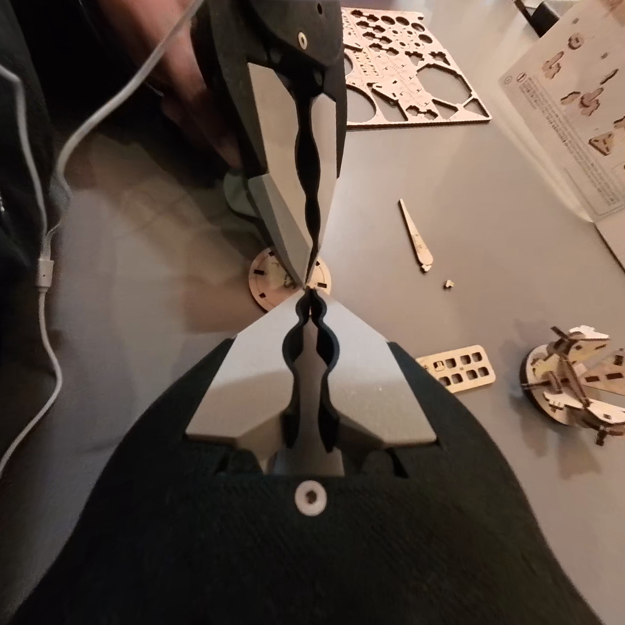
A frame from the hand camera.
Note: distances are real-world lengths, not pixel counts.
Input: distance between the point at <150, 274> and the point at <333, 75>?
Output: 15.2 centimeters
Input: Please determine how far apart the point at <264, 418> and the point at <527, 394> are.
Output: 19.0 centimeters
Input: Range to the point at <264, 418>?
Output: 6.8 centimeters
Input: Identify the one closer to the camera: the point at <267, 439> or the point at <150, 274>.
Output: The point at <267, 439>
Input: What is the distance between the camera and the point at <333, 75>?
Output: 14.7 centimeters
Input: Depth reading at the point at <227, 284>?
Output: 16.4 centimeters
Input: is the point at <371, 152> further away than 11 centimeters from cam
Write 1 for yes and 0 for no.
Output: 1
Input: So how far away from us is the point at <527, 394> in this picture?
Output: 17.6 centimeters
